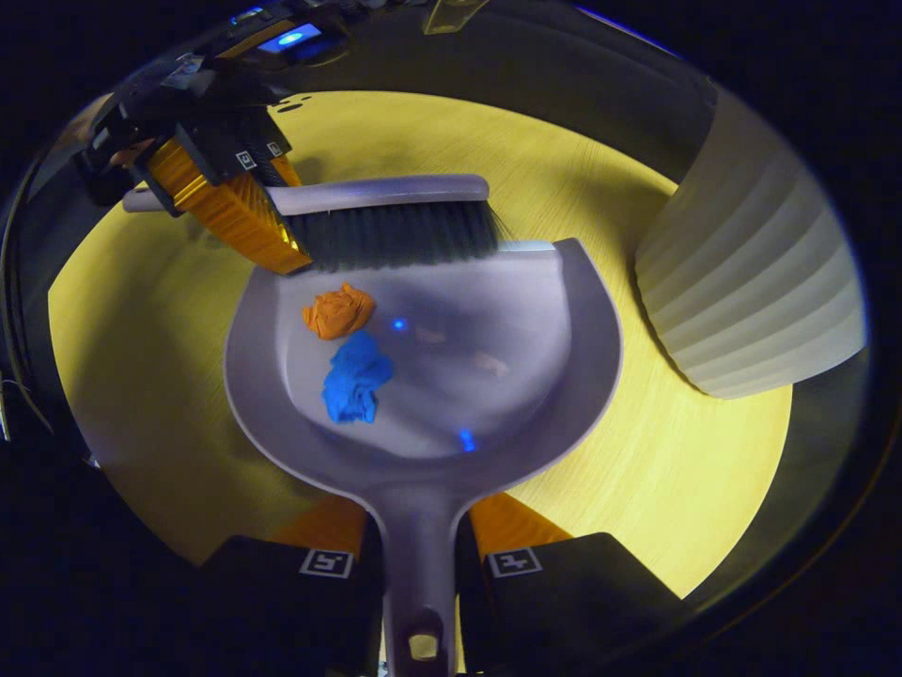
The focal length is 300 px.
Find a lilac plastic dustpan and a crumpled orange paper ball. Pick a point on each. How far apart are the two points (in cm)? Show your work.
Lilac plastic dustpan: at (510, 376), depth ≈ 15.8 cm
Crumpled orange paper ball: at (337, 312), depth ≈ 17.0 cm
Gap across the image ≈ 10.6 cm
Depth gap = 17.0 - 15.8 = 1.2 cm
Total distance = √(gap across the image² + depth gap²) = √(10.6² + 1.2²) = 10.7 cm
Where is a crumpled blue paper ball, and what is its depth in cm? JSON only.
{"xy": [355, 378], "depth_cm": 16.1}
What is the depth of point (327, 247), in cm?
16.7
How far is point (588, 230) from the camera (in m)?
0.205
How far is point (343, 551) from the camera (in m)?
0.072
